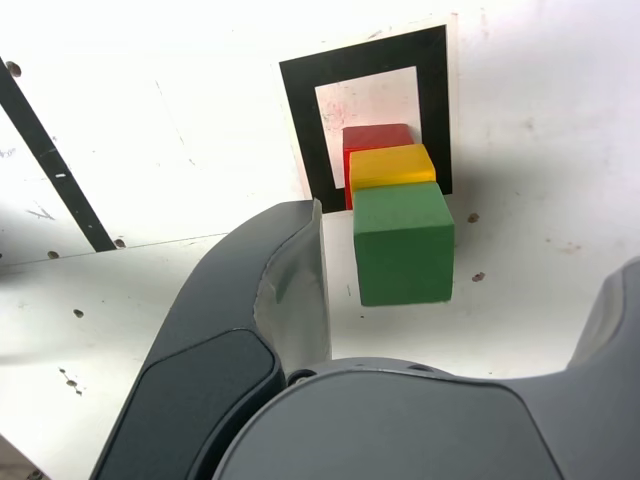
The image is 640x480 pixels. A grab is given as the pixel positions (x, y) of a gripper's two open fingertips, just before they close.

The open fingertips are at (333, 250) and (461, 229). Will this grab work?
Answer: Yes

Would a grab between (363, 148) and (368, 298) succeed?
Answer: Yes

